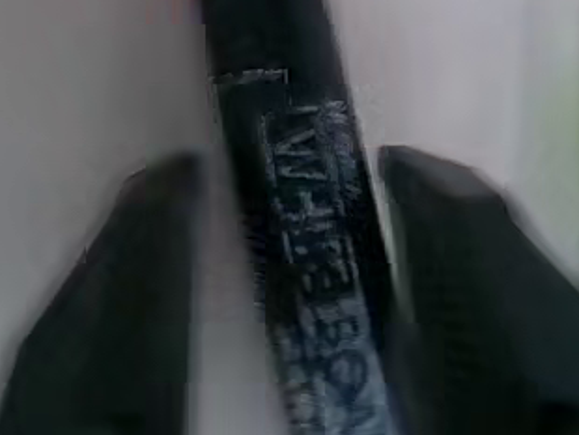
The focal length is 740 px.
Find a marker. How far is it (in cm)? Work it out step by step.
Position in the image: (299, 168)
Edge pixels: (231, 171), (359, 143)
Span in pixels = √((359 − 231)² + (171 − 143)²) = 131 px
Physical span ≈ 1.6 cm
Depth = focal length × physical span ÷ span in pixels = 740 × 1.6 ÷ 131 = 9.0 cm
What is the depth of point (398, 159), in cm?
9.5
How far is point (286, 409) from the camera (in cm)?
9.0
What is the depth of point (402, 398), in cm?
8.7
